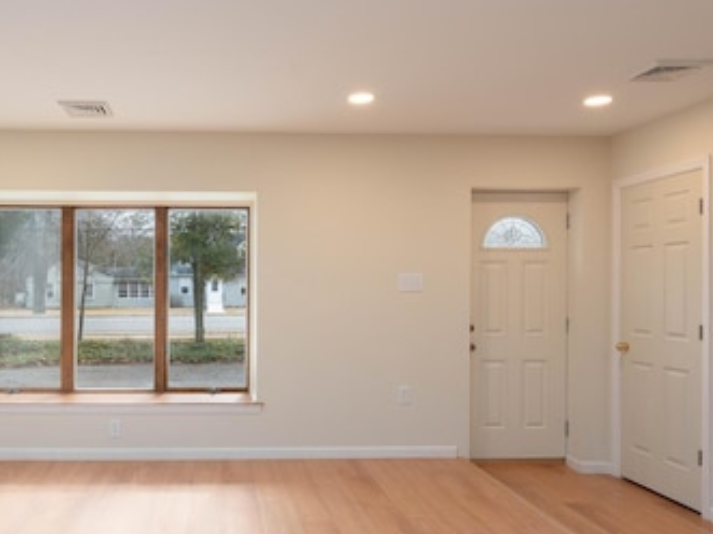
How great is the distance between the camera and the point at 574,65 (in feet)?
11.4

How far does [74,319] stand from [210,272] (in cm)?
117

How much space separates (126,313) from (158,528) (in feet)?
6.96

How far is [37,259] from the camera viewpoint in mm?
4512

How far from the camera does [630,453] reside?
4808mm

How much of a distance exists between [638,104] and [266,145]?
2.39 meters

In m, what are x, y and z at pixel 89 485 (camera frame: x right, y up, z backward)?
(-1.72, -1.42, -3.60)

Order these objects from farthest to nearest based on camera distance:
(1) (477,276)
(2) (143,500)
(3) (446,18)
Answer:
(1) (477,276) > (2) (143,500) > (3) (446,18)

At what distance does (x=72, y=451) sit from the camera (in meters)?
4.10

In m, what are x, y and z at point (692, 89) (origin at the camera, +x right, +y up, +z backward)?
(1.84, 0.99, -4.00)

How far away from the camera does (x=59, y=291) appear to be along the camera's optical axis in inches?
178

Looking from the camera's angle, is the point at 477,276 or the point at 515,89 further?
the point at 477,276

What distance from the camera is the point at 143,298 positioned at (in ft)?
15.4

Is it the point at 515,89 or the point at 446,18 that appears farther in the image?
the point at 515,89

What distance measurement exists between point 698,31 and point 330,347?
9.08 feet

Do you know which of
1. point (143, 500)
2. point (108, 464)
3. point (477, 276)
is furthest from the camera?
point (477, 276)

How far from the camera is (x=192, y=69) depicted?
3133 mm

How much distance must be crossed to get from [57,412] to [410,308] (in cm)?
276

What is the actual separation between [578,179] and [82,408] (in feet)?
13.5

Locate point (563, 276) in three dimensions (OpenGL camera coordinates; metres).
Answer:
(1.54, -0.10, -5.18)

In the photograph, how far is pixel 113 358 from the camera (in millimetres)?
4627

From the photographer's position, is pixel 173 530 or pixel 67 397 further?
pixel 67 397

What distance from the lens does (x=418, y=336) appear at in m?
4.75
